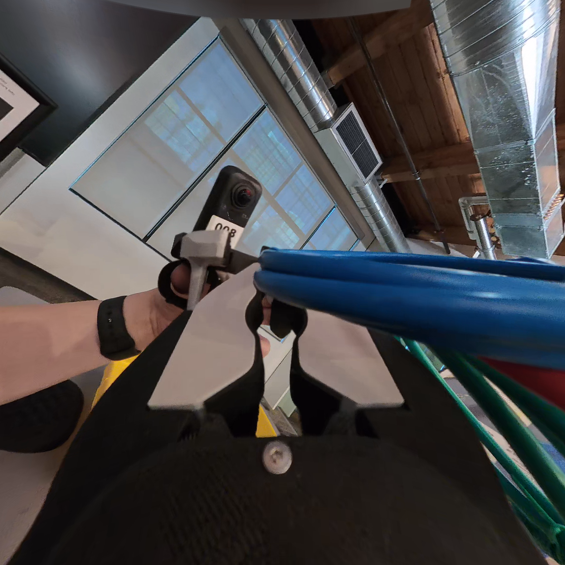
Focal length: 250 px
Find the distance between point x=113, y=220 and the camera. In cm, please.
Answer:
239.8 centimeters
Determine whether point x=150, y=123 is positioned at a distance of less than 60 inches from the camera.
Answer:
No
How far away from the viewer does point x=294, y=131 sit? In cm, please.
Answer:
300.2 centimeters
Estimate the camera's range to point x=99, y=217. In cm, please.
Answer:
233.3 centimeters
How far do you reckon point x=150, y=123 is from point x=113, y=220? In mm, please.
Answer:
991 millimeters
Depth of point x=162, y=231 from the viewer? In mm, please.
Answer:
2663 millimeters
